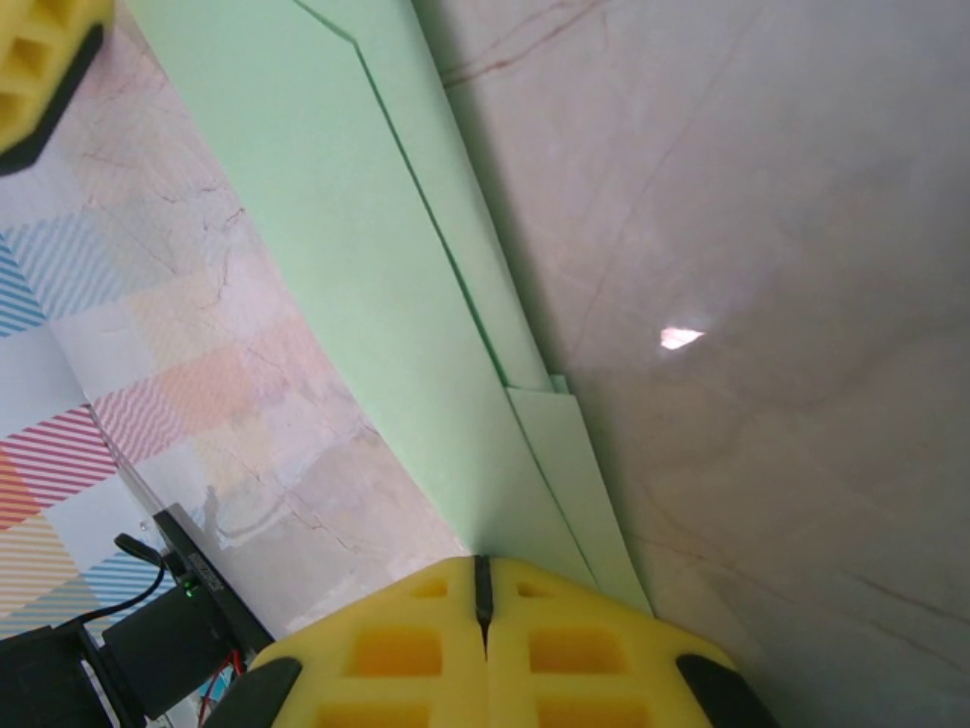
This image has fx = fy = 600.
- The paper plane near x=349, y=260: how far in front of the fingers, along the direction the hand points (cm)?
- roughly 1.6 cm
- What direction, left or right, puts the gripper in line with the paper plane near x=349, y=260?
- left
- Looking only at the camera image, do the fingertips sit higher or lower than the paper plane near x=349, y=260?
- lower
